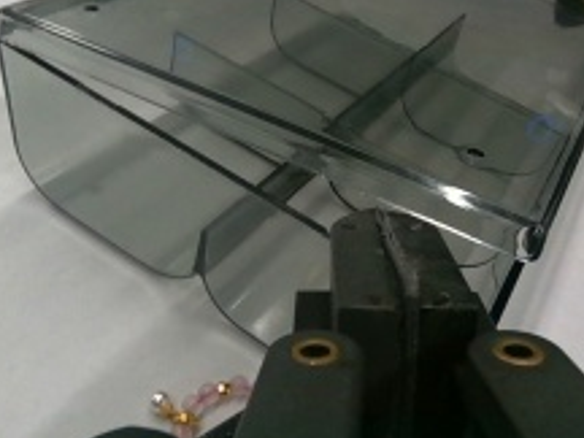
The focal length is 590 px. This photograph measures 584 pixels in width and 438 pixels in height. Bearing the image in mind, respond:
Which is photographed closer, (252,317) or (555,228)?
(252,317)

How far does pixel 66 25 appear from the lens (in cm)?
13.4

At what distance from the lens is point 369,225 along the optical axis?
0.104m

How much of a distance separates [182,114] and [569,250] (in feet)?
0.470

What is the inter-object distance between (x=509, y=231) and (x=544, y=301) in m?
0.092

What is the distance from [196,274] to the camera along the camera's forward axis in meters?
0.151

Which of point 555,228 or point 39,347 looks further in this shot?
point 555,228

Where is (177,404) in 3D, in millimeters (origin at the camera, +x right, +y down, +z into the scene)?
(-25, 41, 127)

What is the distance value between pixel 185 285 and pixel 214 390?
0.032 m

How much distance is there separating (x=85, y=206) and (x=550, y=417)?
0.417ft

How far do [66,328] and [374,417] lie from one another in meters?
0.086

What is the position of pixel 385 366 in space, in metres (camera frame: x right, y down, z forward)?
(0.013, 0.020, 0.077)

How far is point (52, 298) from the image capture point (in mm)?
140

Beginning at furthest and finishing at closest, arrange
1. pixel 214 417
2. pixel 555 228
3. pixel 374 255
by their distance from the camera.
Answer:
pixel 555 228, pixel 214 417, pixel 374 255

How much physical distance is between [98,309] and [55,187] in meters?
0.037

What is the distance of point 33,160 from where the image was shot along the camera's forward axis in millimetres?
153

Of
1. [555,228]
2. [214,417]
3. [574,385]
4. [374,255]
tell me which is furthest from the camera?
[555,228]

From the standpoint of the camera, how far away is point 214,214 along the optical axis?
0.135m

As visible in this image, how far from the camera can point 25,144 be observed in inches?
5.90

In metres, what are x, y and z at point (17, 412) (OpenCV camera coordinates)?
(-0.056, 0.039, 0.119)

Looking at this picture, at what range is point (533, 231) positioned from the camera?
98mm

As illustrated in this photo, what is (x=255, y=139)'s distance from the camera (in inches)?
4.57

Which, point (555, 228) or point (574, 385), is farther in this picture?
point (555, 228)
